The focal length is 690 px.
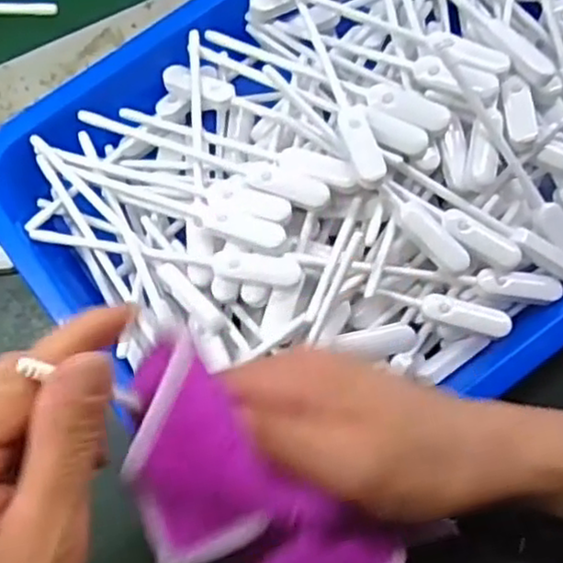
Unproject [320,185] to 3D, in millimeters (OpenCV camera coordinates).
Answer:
(19, -48, 362)

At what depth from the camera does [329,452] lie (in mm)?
226

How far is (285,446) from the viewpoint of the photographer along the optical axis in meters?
0.23

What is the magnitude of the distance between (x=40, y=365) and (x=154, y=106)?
233 millimetres

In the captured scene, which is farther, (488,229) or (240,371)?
(488,229)

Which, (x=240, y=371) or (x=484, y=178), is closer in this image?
(x=240, y=371)

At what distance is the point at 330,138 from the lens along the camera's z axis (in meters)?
0.37

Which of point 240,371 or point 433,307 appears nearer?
point 240,371

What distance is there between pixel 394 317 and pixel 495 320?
51 millimetres

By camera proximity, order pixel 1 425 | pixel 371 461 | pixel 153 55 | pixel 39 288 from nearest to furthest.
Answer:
1. pixel 1 425
2. pixel 371 461
3. pixel 39 288
4. pixel 153 55

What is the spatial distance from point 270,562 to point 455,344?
176mm

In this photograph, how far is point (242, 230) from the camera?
35.4 cm

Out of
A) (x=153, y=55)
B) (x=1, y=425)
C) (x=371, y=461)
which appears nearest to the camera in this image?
(x=1, y=425)

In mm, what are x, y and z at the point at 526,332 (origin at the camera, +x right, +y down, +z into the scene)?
(126, 27, 367)

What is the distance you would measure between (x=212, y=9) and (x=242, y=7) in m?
0.02

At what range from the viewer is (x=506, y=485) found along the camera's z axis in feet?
0.80

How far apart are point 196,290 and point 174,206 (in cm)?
4.9

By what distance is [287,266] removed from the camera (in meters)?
0.35

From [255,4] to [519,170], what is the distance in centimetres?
17.2

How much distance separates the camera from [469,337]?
0.37 meters

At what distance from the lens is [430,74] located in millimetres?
376

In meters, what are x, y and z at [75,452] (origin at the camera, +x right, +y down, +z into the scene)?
(-0.063, 0.052, 0.203)

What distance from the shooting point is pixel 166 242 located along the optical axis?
37.5 cm
